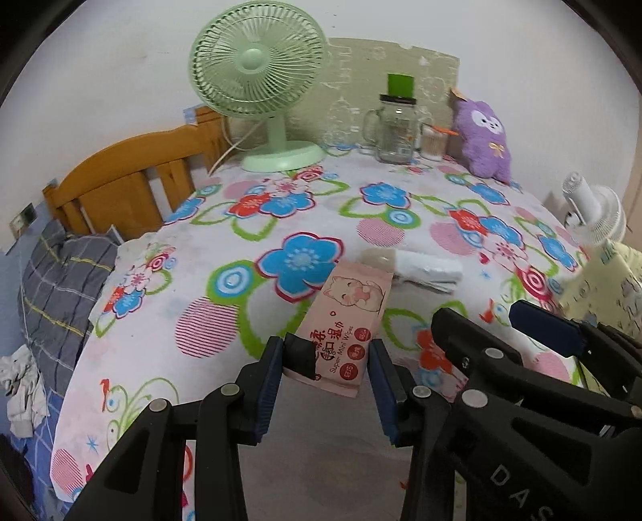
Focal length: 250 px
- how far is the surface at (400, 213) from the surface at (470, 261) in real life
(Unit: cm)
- 10.7 cm
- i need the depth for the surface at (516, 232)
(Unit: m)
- 0.270 m
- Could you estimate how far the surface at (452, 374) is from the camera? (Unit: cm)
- 14.5 cm
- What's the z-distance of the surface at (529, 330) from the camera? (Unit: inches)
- 4.2 in
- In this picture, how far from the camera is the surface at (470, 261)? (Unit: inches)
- 9.0 in
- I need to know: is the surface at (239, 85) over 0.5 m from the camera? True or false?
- false
